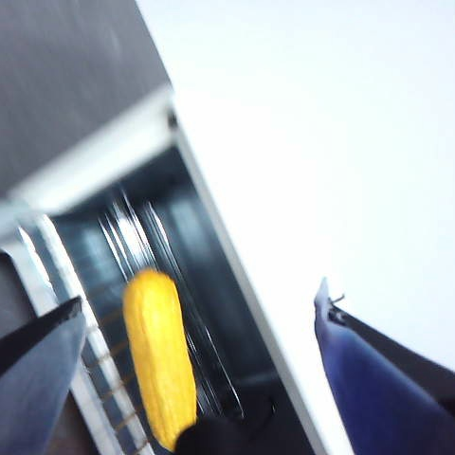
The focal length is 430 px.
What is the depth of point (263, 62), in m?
0.753
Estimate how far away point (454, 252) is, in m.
0.648
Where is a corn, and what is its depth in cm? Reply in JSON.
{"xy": [158, 351], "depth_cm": 31.3}
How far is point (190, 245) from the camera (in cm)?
49.2
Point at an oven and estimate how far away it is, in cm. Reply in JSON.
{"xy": [100, 152], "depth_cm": 31.6}
